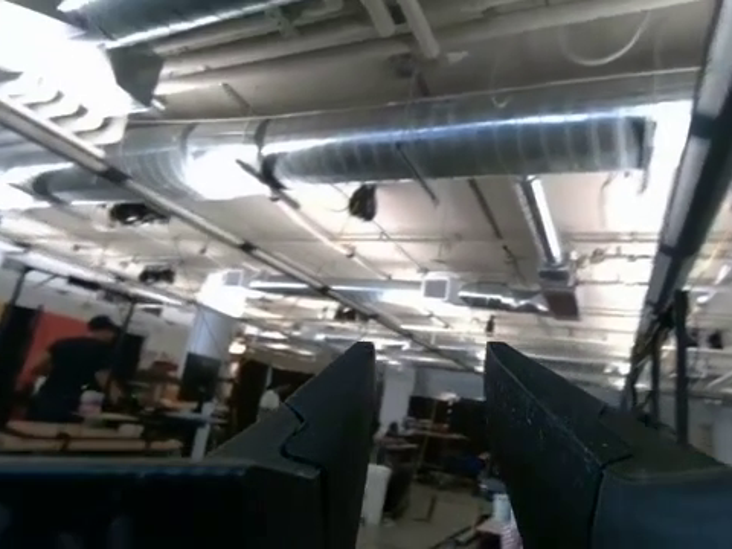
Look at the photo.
(1) What's the distance from my viewpoint to pixel (270,240)?
Solution: Approx. 5.22 m
(2) Find the distance between pixel (83,144) and the camera.
Solution: Approx. 3.27 m
(3) What's the camera depth reading for pixel (16,70)?
Solution: Approx. 2.64 m
(4) Compared with pixel (131,28), is pixel (35,142) farther from the camera? Reply YES or NO.
Solution: YES
